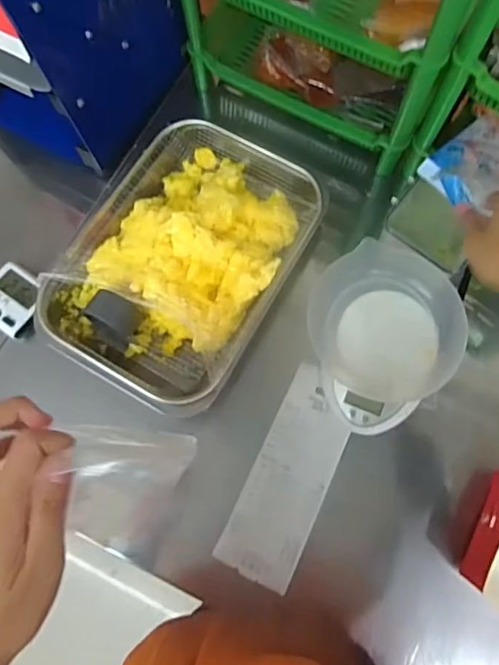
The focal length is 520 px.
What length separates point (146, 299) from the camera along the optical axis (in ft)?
1.77

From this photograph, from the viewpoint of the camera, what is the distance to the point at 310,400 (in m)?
0.57

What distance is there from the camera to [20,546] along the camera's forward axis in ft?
0.98

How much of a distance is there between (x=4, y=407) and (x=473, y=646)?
1.569ft

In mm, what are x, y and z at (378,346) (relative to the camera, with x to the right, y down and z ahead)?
(143, 9, 558)

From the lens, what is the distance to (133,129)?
63.5cm

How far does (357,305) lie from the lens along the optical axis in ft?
1.82

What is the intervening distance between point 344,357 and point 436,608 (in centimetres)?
25.3

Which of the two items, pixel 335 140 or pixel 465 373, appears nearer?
pixel 465 373

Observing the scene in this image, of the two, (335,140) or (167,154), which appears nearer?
(167,154)

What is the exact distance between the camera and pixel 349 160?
67.1cm

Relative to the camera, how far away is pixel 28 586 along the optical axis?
0.982 ft

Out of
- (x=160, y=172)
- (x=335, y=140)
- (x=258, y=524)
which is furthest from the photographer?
(x=335, y=140)

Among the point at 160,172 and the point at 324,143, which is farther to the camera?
the point at 324,143

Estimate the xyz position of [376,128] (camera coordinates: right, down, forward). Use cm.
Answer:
(15.1, -24.5, 57.0)

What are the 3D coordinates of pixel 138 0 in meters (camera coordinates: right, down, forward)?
(-0.116, -0.356, 0.515)

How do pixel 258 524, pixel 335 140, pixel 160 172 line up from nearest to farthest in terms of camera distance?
pixel 258 524 → pixel 160 172 → pixel 335 140

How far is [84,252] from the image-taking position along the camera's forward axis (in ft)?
1.86

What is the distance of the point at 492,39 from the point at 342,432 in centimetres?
41.8

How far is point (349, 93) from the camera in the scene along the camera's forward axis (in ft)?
2.03

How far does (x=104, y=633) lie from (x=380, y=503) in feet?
1.45

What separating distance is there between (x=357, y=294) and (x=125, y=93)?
0.35 meters

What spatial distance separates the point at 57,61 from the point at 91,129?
97mm
